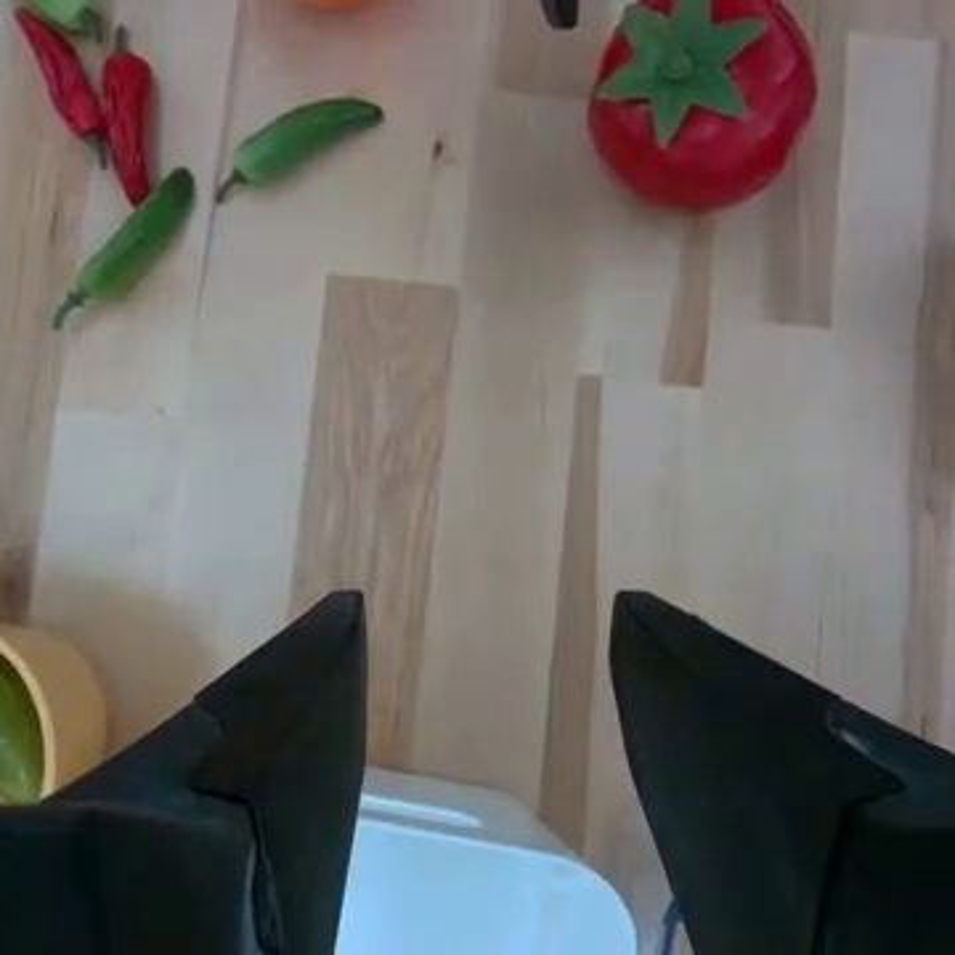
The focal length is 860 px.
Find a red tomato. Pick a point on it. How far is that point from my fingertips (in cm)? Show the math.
Where the fingertips would meet: pixel (491, 636), depth ~ 11.0 cm
Red tomato: pixel (706, 168), depth ~ 25.2 cm
Ahead = object depth - fingertip depth = 25.2 - 11.0 = 14.2 cm
Right of the fingertips ~ 7.7 cm
Down from the fingertips ~ -11.3 cm
Distance = sqrt(ahead**2 + right**2 + down**2) = sqrt(14.2**2 + 7.7**2 + (-11.3)**2) = 19.7 cm
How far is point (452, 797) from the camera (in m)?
0.263
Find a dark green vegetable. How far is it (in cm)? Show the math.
Pixel: (330, 120)
Edge pixels: (230, 177), (363, 101)
Span in the image = sqrt((363 - 230)**2 + (177 - 101)**2) = 153 px
True span ~ 5.4 cm
Depth = focal length * true span / span in the image = 860 * 5.4 / 153 = 30.4 cm
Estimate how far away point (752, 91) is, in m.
0.242
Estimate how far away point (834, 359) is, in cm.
30.1
